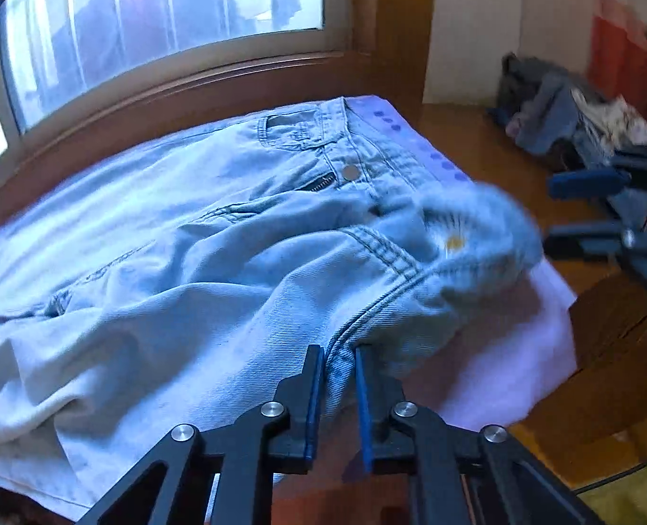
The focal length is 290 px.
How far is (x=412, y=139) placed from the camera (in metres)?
0.298

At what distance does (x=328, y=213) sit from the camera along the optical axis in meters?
0.191

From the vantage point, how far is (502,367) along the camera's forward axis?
0.136 m

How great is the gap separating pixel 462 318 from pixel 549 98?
19.89 inches

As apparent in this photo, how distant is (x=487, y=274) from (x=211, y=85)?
45.9cm

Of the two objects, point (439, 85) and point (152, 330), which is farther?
point (439, 85)

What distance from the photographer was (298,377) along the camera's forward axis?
0.089 metres

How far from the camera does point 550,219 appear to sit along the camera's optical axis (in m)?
0.287

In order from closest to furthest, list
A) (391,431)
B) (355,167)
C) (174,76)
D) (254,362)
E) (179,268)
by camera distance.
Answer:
(391,431) → (254,362) → (179,268) → (355,167) → (174,76)

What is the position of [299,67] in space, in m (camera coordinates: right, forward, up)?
(-0.043, 0.400, 0.319)

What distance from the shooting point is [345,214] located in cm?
19.3

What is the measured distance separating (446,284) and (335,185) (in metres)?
0.147

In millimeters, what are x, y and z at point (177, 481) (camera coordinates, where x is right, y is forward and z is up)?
(-33, 44, -47)

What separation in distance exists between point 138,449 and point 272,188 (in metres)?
0.213

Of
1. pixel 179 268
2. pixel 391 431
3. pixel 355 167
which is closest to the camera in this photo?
pixel 391 431

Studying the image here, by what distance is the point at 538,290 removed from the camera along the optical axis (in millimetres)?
162

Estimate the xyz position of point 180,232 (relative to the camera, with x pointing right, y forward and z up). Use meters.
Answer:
(-0.099, 0.184, 0.022)

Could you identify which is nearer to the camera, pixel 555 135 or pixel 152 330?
pixel 152 330

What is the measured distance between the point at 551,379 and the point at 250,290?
0.187 metres

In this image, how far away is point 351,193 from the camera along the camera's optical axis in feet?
0.686

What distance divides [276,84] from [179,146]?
19.2cm

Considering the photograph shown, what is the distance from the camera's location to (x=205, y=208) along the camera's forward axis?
23.2 cm
